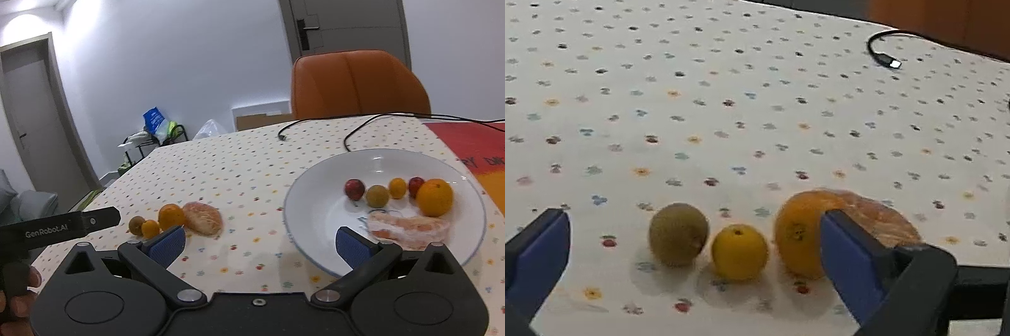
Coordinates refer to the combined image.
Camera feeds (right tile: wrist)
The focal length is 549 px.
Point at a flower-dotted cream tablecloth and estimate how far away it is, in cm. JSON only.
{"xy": [570, 97], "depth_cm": 34.0}
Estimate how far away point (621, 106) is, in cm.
34.5
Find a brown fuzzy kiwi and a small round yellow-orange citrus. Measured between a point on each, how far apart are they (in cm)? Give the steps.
Brown fuzzy kiwi: pixel (679, 234), depth ≈ 22.7 cm
Small round yellow-orange citrus: pixel (738, 251), depth ≈ 22.6 cm
Gap across the image ≈ 2.6 cm
Depth gap = 22.7 − 22.6 = 0.1 cm
Total distance = √(gap across the image² + depth gap²) = √(2.6² + 0.1²) = 2.6 cm
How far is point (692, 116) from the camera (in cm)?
34.8
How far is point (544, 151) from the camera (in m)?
0.289
